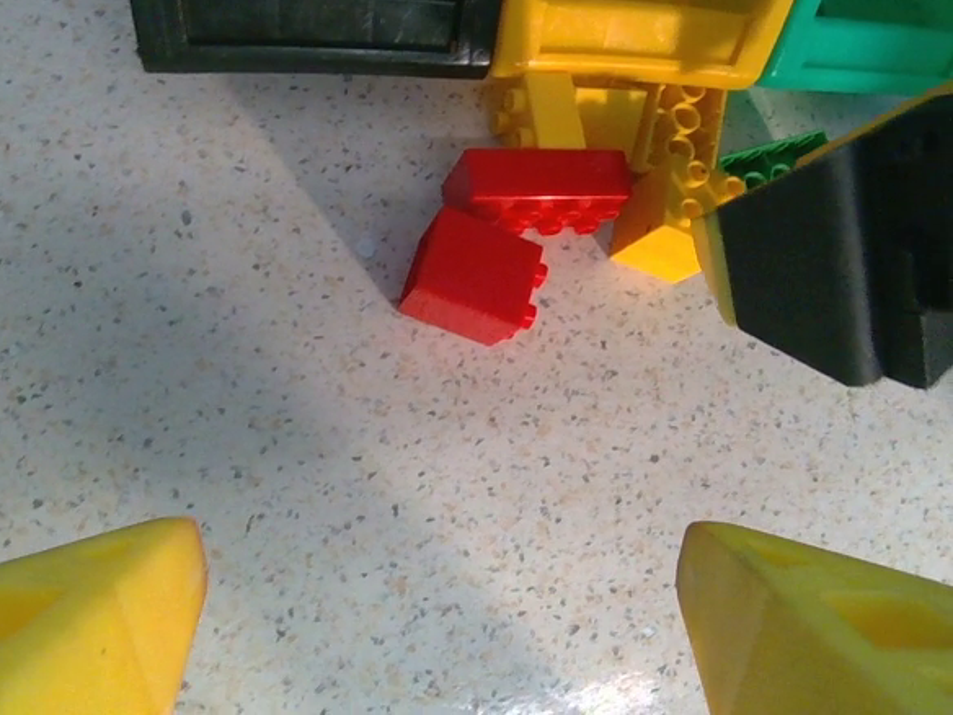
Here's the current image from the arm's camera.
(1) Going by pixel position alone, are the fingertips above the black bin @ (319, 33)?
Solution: no
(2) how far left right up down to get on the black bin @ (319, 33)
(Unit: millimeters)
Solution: left by 42, up by 63
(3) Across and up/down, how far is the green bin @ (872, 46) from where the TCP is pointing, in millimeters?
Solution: right by 186, up by 56
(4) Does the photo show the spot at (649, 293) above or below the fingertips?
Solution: above
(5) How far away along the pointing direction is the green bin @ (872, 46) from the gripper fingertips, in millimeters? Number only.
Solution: 234
